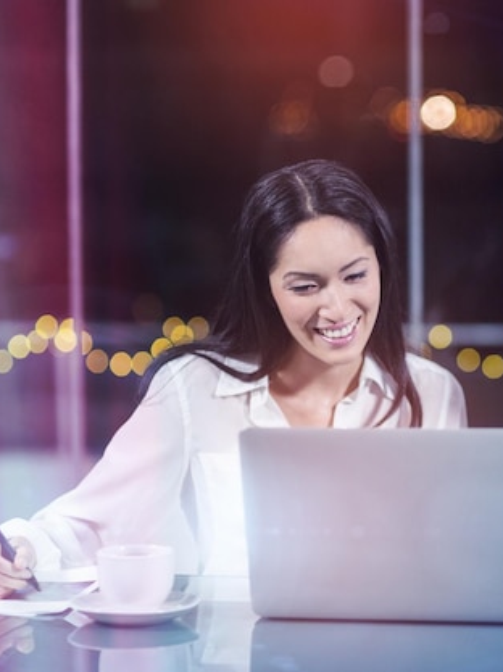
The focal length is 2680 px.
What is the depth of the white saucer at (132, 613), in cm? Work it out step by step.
Opposite edges: (71, 605), (196, 606)
Real size ≈ 14.8 cm
Size in the image = √((196 - 71)² + (606 - 605)²) = 125 px
Depth = focal length × real size / size in the image = 2680 × 14.8 / 125 = 317.3 cm
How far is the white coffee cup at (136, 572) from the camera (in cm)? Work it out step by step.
Opposite edges: (97, 573), (174, 573)
Real size ≈ 9.2 cm
Size in the image = 174 - 97 = 77 px
Depth = focal length × real size / size in the image = 2680 × 9.2 / 77 = 320.2 cm
